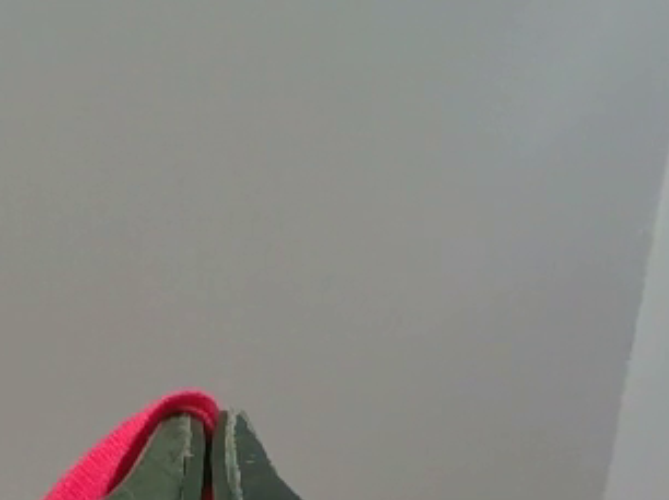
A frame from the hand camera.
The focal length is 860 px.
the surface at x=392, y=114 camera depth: 65.6 cm.
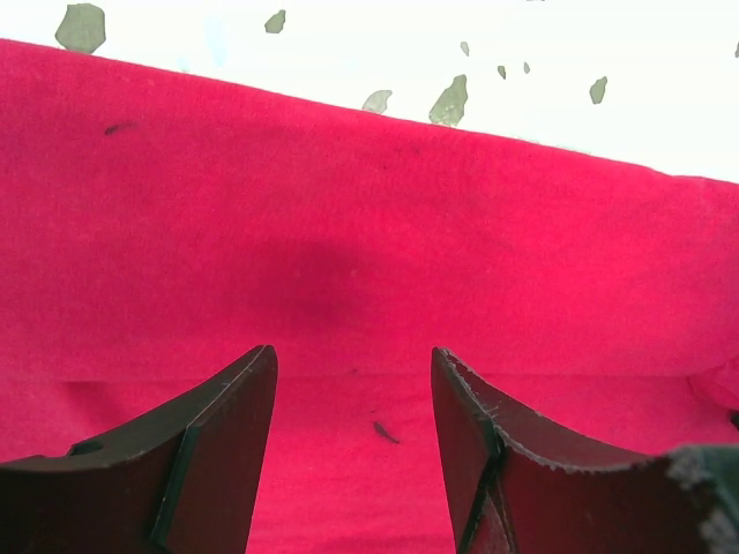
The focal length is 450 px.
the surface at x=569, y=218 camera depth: 21.5 cm.
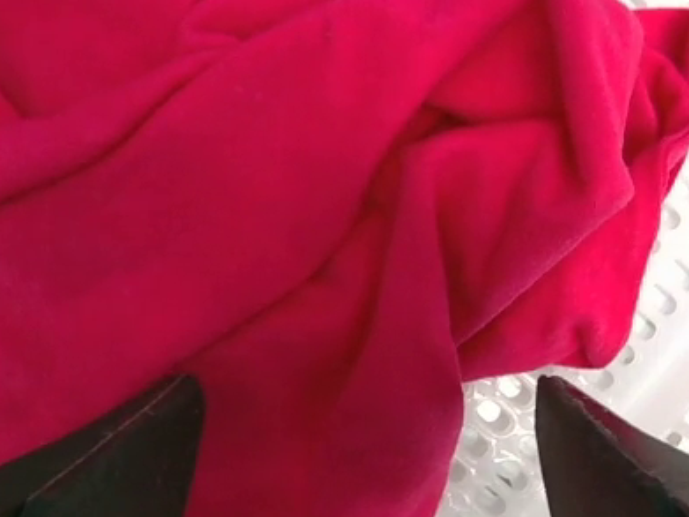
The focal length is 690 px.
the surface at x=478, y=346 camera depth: 16.0 cm.
